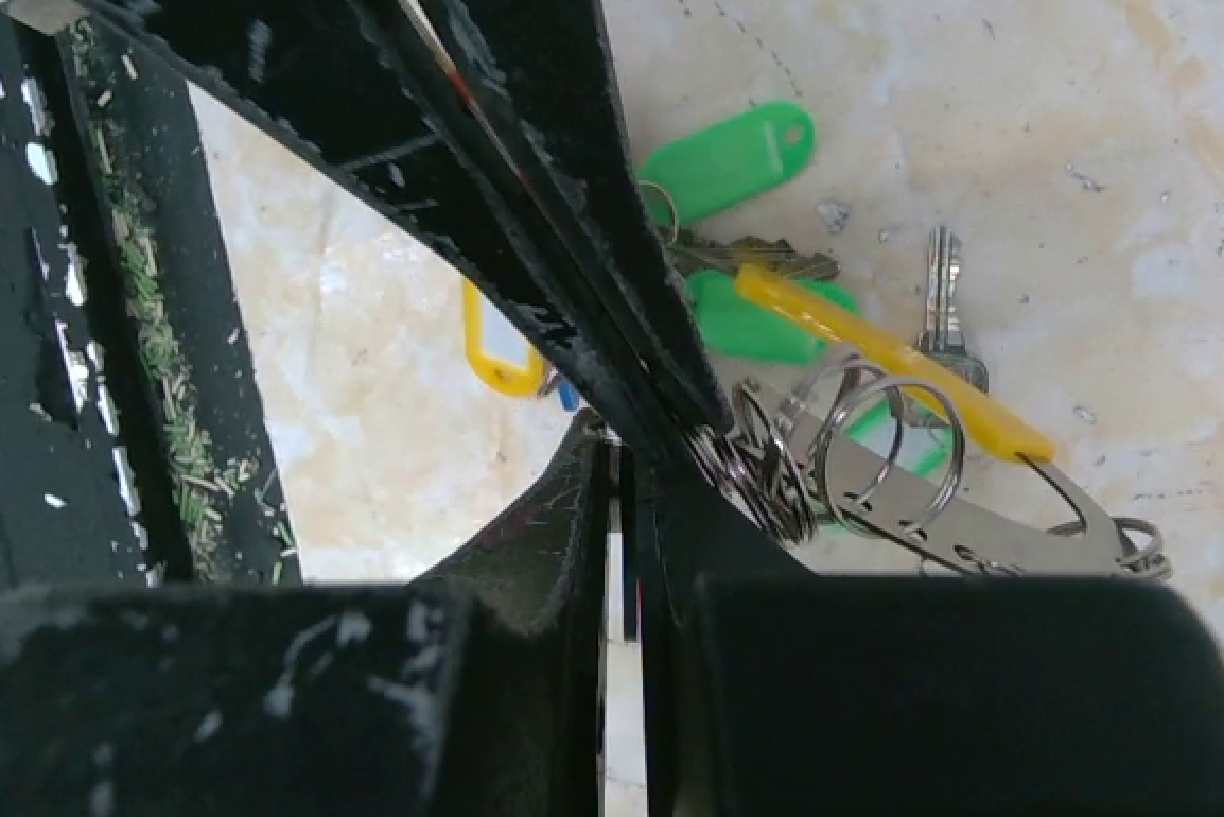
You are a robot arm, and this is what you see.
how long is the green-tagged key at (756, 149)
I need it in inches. 1.7
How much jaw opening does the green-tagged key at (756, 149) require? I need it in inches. 0.8
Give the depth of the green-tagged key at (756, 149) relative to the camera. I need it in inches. 8.4
